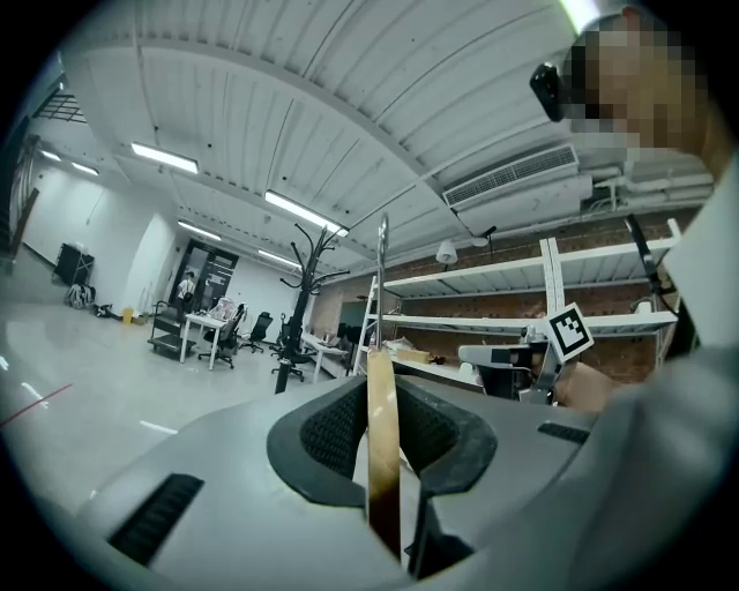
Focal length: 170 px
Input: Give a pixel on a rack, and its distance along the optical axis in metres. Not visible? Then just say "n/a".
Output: [303, 290], 0.86 metres
